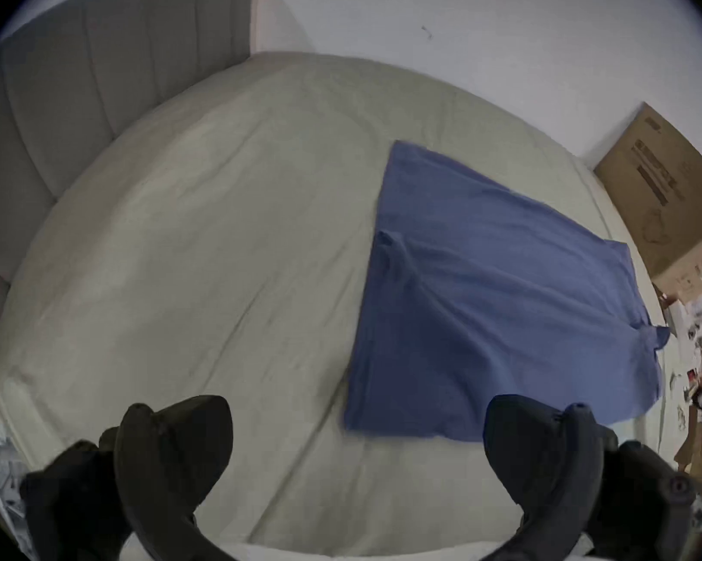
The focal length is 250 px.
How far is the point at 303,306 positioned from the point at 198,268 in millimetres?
89

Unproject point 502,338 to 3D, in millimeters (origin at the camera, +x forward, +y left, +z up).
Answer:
(180, -130, -49)

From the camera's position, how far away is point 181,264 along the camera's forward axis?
165 mm

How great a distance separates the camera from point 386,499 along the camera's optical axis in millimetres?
113

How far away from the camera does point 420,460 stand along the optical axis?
0.13 metres

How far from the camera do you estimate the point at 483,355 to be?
16.6cm

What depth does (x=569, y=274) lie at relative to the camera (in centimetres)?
24.6

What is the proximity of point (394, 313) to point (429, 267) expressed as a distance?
56 millimetres

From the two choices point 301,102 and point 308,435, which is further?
point 301,102

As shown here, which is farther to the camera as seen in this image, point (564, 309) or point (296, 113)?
point (296, 113)

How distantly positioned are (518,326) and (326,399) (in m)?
0.18

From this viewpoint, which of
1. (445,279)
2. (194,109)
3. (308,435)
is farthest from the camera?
(194,109)

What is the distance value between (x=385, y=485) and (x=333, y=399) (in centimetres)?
6.8

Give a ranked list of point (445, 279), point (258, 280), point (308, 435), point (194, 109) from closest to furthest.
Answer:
point (308, 435) → point (258, 280) → point (445, 279) → point (194, 109)

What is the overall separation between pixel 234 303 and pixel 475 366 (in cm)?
18.3

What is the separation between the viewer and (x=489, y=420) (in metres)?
0.08

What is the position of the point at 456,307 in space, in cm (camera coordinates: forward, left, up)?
(18.6, -8.5, -2.2)

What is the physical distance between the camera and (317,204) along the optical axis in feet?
0.70

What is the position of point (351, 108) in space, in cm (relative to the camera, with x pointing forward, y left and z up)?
(33.1, 0.0, 27.4)

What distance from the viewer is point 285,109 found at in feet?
0.99

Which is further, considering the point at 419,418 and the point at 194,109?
the point at 194,109

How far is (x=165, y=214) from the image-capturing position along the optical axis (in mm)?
184

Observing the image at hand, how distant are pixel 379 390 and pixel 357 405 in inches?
0.69
